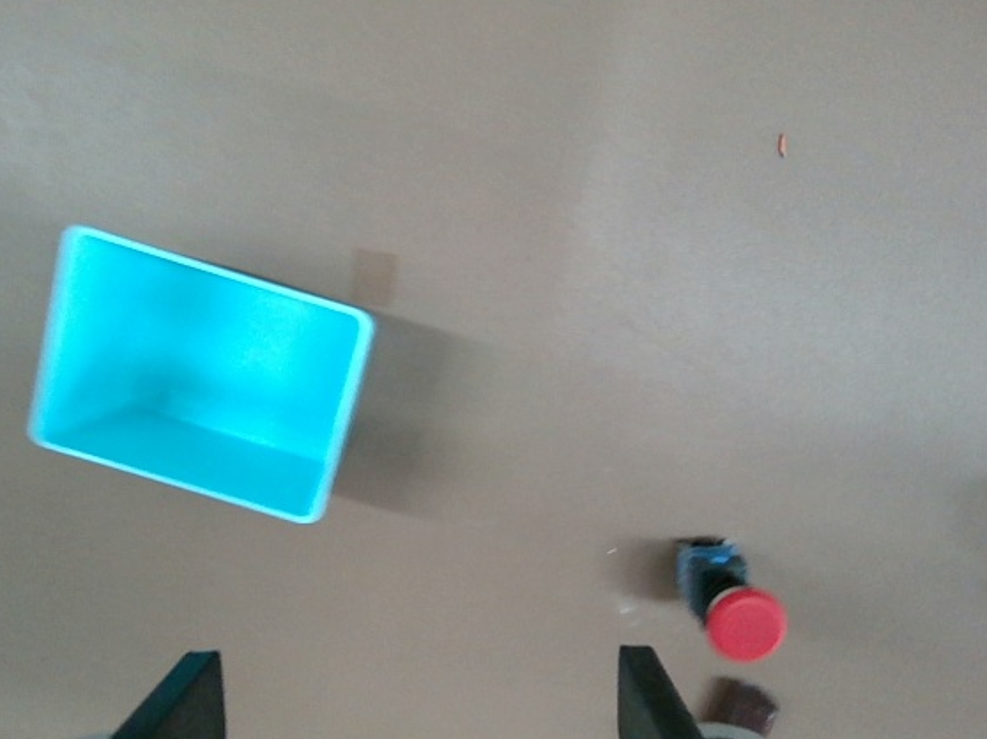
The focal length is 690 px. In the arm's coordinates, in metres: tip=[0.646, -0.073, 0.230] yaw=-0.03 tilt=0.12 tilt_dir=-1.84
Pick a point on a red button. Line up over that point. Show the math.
Red button: pixel (747, 619)
Where the gripper would land: (460, 432)
Offset right in the image ≈ 0.140 m
Offset up in the image ≈ -0.077 m
Image right, in the arm's axes = (cos(yaw), sin(yaw)) = (cos(-0.03), sin(-0.03)) = (1.000, -0.030)
Image up, in the arm's axes = (-sin(yaw), cos(yaw)) = (0.030, 1.000)
Move = offset right × image right + offset up × image up = 0.140 × (1.000, -0.030) + (-0.077) × (0.030, 1.000) = (0.138, -0.081) m
Goal = tip + move = (0.646, -0.073) + (0.138, -0.081) = (0.784, -0.154) m
Length of the move = √(0.138² + (-0.081)²) = 0.160 m
Lined up before the move (within 0.02 m)? 0.160 ≥ 0.02, so no
